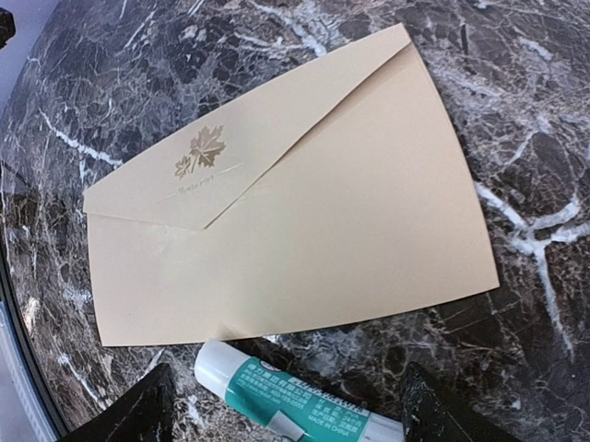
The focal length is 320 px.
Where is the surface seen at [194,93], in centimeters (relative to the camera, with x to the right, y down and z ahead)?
(-5.1, -7.1, 16.1)

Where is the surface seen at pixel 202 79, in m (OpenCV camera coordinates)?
(-0.047, -0.079, 0.159)

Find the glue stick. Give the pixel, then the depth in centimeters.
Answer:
(295, 401), 9.8 centimeters

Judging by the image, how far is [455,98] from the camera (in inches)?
4.03

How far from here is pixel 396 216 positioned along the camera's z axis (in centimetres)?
10.8

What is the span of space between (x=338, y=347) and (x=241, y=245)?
5.8cm

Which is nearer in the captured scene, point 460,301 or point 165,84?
point 460,301

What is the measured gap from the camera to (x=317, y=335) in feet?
0.383

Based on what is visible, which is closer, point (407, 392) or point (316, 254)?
point (407, 392)

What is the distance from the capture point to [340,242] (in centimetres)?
11.6

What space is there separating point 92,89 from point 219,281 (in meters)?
0.214

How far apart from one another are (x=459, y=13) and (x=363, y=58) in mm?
51

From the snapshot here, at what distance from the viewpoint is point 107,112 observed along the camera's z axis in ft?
0.662

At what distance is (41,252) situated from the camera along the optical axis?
0.234 m

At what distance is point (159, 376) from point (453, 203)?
110mm

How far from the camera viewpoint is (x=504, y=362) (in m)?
0.085

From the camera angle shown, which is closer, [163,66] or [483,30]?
[483,30]

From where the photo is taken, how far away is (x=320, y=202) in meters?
0.121
